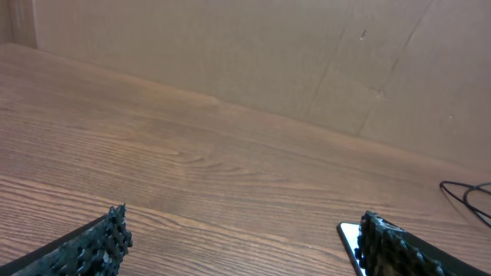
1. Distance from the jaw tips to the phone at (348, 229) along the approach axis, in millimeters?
178
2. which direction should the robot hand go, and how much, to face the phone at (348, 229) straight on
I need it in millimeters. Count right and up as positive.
(140, -188)
